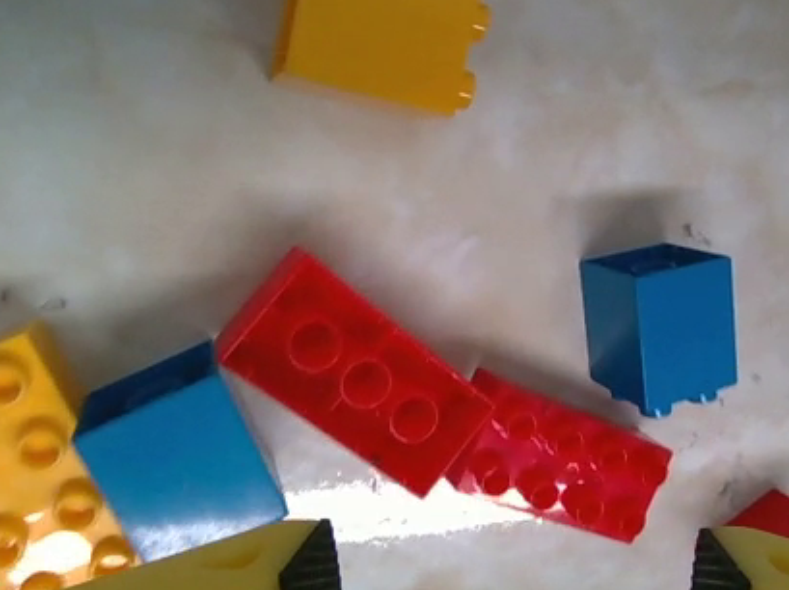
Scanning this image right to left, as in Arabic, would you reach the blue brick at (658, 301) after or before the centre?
before
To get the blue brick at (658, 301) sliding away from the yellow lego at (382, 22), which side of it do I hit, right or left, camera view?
left
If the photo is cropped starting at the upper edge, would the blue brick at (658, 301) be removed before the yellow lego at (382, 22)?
no
